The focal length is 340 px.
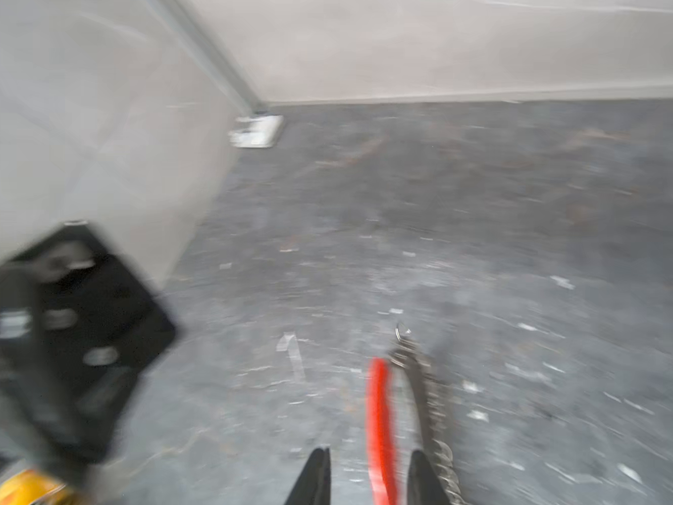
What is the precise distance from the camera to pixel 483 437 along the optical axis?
28.6 cm

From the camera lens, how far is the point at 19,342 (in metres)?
0.116

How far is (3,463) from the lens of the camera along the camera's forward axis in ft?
0.427

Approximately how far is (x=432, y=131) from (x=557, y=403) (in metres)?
0.357

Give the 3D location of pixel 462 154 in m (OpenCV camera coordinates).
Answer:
(0.166, -0.119, 0.435)

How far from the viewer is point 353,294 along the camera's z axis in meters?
0.432

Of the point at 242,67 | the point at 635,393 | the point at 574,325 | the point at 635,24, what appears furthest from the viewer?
the point at 242,67

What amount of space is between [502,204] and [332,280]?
0.230 meters

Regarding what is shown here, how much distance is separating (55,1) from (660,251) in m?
0.838

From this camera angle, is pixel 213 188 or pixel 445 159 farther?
pixel 213 188

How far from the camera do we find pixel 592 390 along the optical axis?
0.258 m

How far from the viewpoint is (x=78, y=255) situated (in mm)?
160

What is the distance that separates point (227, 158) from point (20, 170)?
33.4 cm

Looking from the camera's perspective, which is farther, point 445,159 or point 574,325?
point 445,159

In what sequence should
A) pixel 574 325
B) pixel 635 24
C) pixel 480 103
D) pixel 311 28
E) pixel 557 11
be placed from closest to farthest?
pixel 574 325 → pixel 635 24 → pixel 557 11 → pixel 480 103 → pixel 311 28

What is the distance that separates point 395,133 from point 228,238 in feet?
1.098

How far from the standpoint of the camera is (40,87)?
0.576 metres

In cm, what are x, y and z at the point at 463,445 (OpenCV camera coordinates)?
(11.7, 16.5, 29.2)

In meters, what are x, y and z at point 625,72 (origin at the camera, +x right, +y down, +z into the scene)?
(0.314, -0.181, 0.346)

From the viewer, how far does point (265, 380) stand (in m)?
0.448

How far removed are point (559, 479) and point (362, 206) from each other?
364 mm

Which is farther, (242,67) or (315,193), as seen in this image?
(242,67)

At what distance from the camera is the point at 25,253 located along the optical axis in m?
0.150
